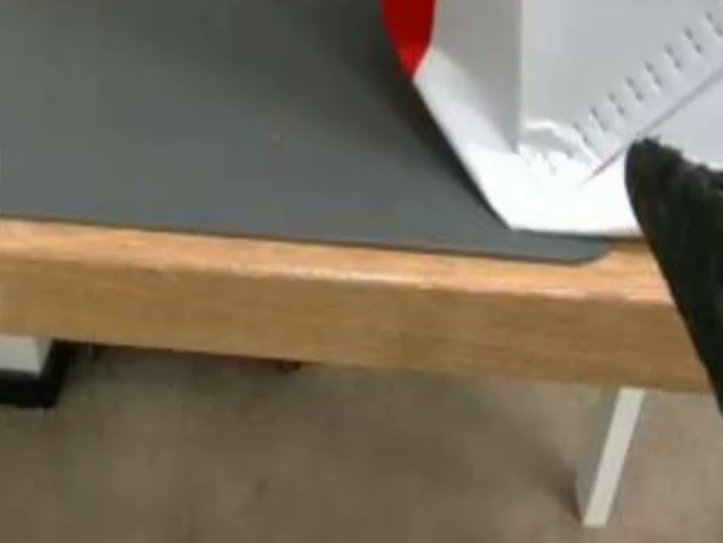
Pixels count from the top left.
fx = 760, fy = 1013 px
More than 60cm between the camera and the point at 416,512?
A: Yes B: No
A: Yes
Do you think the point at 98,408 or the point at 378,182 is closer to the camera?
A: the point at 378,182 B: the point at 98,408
A: the point at 378,182
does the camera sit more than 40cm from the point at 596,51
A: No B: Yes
A: No
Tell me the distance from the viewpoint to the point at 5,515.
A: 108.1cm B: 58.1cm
A: 108.1cm
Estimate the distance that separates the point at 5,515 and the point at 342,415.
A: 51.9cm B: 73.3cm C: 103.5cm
A: 51.9cm
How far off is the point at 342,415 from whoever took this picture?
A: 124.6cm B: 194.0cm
A: 124.6cm
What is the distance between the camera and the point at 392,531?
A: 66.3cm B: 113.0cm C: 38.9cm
B: 113.0cm
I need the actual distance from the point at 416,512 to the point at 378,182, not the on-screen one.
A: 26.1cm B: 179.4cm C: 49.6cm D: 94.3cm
D: 94.3cm
